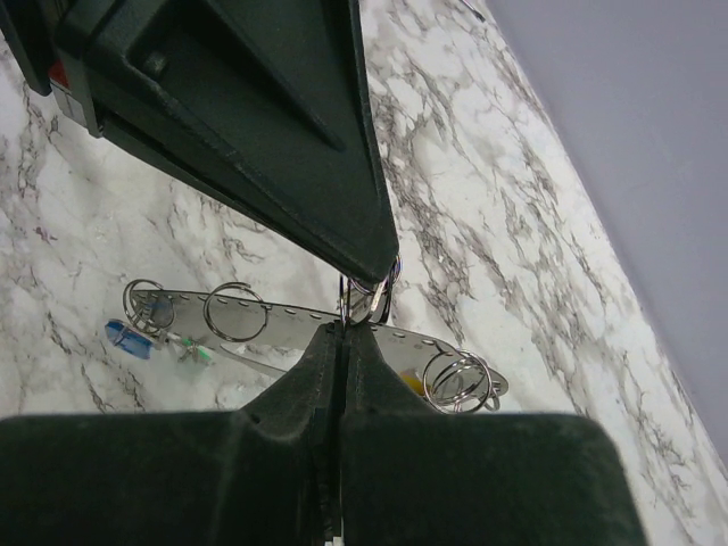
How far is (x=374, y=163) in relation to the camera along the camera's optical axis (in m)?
0.118

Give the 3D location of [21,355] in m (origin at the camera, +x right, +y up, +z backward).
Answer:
(-0.213, -0.049, -0.271)

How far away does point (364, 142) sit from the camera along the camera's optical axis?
0.116 m

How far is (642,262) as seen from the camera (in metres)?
0.607

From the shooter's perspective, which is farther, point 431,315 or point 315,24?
point 431,315

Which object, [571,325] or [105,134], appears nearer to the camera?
[105,134]

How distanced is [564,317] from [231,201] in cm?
49.0

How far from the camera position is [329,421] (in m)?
0.072

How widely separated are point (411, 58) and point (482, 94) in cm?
11.4

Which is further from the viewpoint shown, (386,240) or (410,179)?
(410,179)

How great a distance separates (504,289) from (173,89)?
0.446 m

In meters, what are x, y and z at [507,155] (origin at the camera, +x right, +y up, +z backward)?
(0.181, 0.156, -0.574)

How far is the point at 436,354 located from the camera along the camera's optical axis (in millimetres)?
158

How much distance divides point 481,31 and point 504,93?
11.0 centimetres

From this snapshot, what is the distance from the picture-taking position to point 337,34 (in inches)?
4.29

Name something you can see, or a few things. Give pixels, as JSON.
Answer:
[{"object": "keyring", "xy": [265, 321]}]

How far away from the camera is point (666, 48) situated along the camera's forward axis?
1.727ft

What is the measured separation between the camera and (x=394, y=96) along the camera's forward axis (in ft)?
1.670
